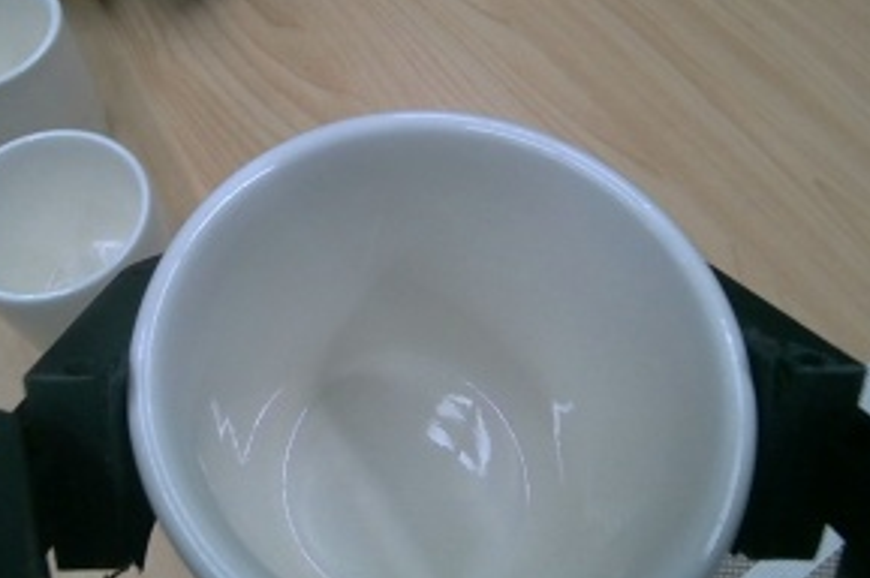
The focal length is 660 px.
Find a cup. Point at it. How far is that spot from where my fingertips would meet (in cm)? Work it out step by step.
Where the fingertips would meet: pixel (408, 281), depth: about 11.2 cm
Cup: pixel (444, 365), depth: about 10.7 cm
Forward = object depth - fingertip depth = 10.7 - 11.2 = -0.5 cm
Right of the fingertips: about 0.5 cm
Down from the fingertips: about 1.3 cm
Distance = sqrt(forward^2 + right^2 + down^2) = sqrt((-0.5)^2 + 0.5^2 + 1.3^2) = 1.5 cm
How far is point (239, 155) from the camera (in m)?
0.29
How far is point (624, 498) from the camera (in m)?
0.08
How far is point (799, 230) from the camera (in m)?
0.28
